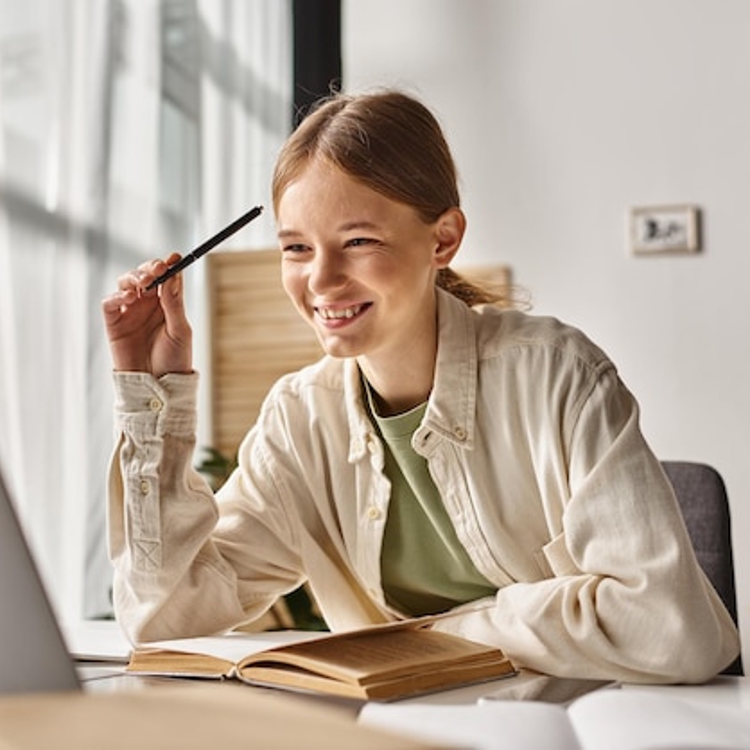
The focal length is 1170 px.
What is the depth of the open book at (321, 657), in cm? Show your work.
Edge pixels: (137, 674), (489, 647)
Actual size ≈ 28.6 cm
Apparent size = sqrt((489 - 137)^2 + (674 - 647)^2) = 353 px
Depth = focal length * actual size / apparent size = 1170 * 28.6 / 353 = 94.8 cm
